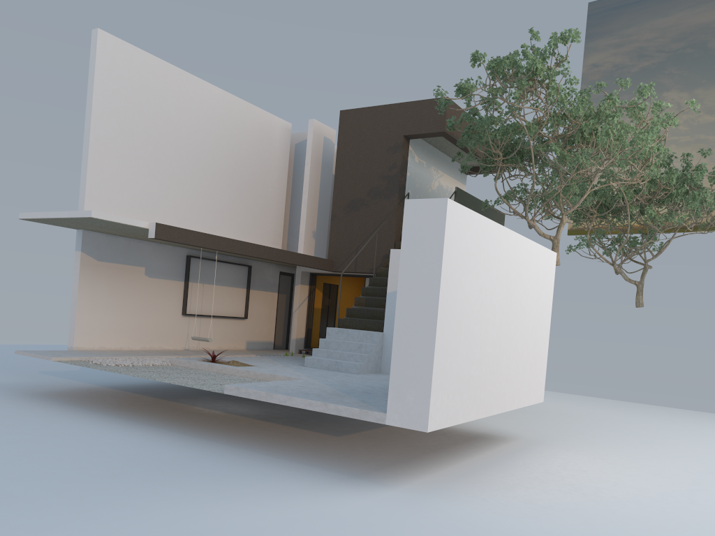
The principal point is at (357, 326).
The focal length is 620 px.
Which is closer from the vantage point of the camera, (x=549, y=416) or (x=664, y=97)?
(x=549, y=416)

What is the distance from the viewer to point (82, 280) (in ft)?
36.6

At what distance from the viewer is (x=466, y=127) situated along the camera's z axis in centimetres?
1246

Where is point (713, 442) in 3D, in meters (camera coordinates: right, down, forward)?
(6.46, 2.11, 11.17)

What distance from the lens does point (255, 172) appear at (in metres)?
14.8

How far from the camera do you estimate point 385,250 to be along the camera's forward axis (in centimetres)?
1362

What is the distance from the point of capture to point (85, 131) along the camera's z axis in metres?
11.1

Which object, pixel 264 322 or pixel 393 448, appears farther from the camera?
pixel 264 322

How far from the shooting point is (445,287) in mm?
6282

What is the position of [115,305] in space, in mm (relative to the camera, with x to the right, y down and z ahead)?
(-4633, -401, 11805)

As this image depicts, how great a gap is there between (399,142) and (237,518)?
10310 millimetres

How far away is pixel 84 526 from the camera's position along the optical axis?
182 inches

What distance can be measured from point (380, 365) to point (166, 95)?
696 cm

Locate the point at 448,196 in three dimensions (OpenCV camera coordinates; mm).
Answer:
(2319, -3305, 15692)

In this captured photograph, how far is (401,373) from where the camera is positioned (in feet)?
20.9

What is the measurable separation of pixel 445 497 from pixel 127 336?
8.13 metres

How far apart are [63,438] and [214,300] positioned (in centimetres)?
691

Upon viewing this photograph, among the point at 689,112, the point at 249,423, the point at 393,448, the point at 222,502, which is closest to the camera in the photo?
the point at 222,502

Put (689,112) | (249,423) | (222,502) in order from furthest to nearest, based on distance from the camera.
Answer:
(689,112), (249,423), (222,502)

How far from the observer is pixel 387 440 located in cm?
885

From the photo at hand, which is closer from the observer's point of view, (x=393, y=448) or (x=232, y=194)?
(x=393, y=448)

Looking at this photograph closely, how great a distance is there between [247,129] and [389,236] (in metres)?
4.29

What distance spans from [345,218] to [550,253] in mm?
5954
